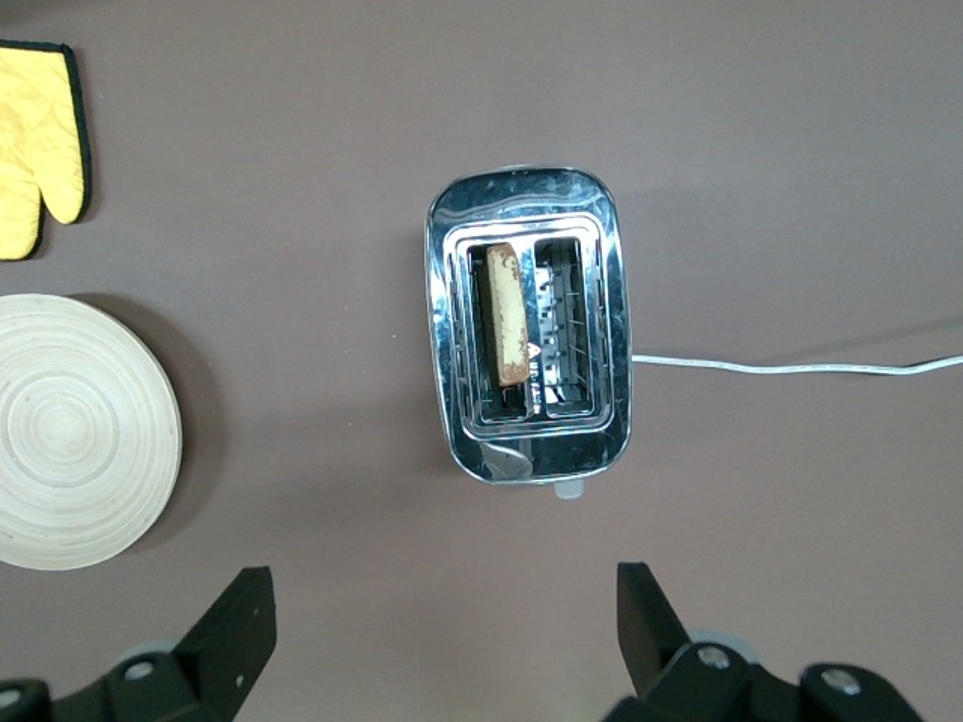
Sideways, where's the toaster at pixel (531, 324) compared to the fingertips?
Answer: 2.0 inches to the right
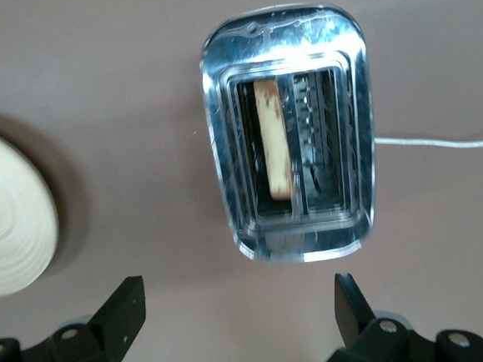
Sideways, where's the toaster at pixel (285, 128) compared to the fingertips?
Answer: 1.4 inches to the right
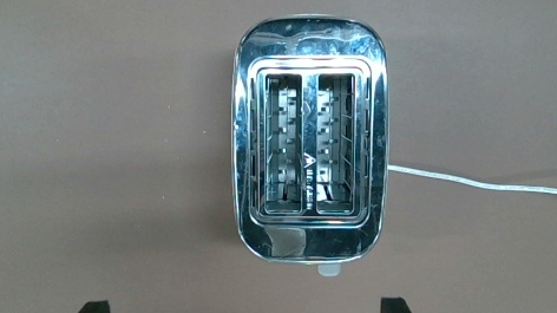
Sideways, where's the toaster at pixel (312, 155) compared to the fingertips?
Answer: 1.9 inches to the right
